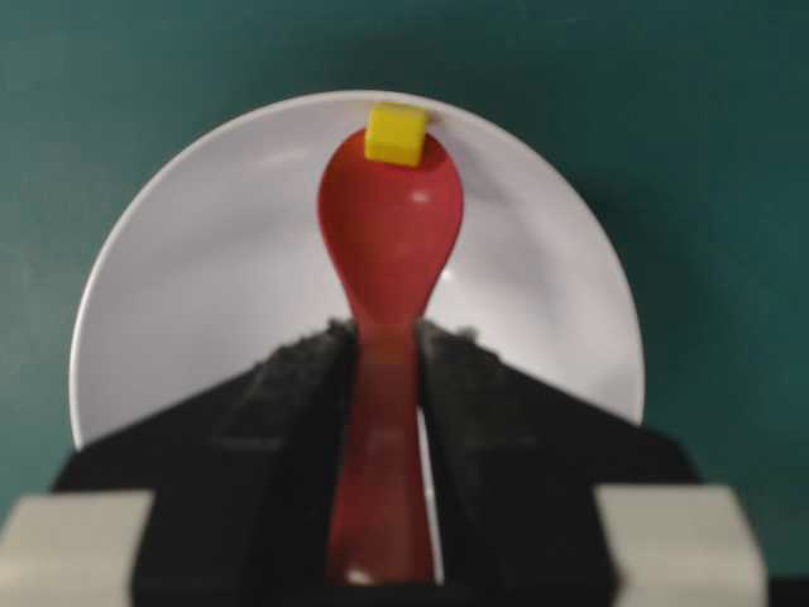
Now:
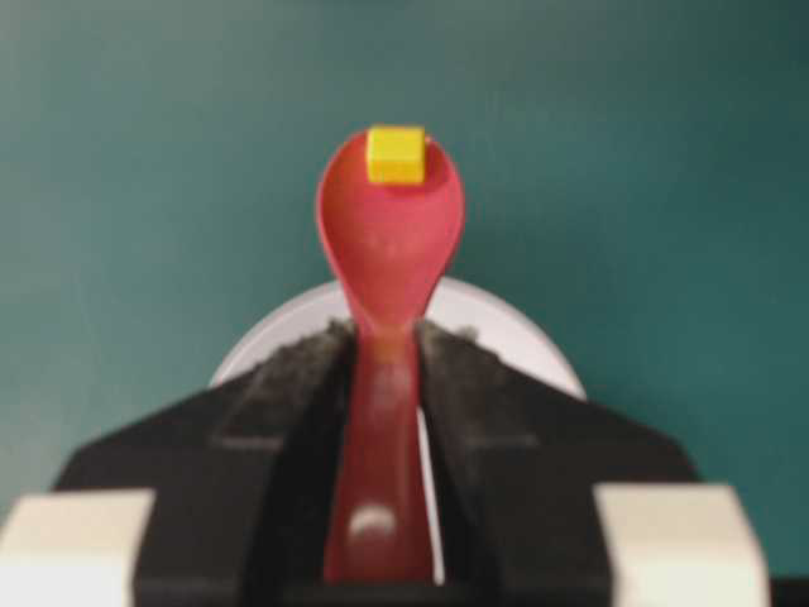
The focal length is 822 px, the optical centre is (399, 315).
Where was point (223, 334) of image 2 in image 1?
[137, 183]
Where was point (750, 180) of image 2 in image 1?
out of view
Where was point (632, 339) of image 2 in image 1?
[673, 157]
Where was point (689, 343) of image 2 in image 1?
[749, 158]
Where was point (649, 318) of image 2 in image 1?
[695, 126]
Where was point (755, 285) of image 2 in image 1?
out of view
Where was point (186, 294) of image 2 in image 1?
[85, 131]
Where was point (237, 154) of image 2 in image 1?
out of view
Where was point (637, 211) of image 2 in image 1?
out of view
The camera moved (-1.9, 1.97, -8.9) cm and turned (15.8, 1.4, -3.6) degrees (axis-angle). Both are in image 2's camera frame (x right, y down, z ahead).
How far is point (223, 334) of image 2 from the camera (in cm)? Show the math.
Same point in image 1: (137, 183)
Lens distortion: small
With the camera's turn undone = (137, 183) rotated by (-15.8, -1.4, 3.6) degrees = (119, 394)
Parallax in x = 119 - 223 = -104 px
Pixels from centre = 119 - 399 = -280 px
Depth = (focal length * move right - pixels from centre * move ahead) / parallax = (822 * (-1.9) - (-280) * (-8.9)) / (-104) = (-1561.8 - 2492) / (-104) = -4053.8 / (-104) = 39.0 cm
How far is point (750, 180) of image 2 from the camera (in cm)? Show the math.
Same point in image 1: out of view, so can't triangulate
Estimated depth: about 40.7 cm
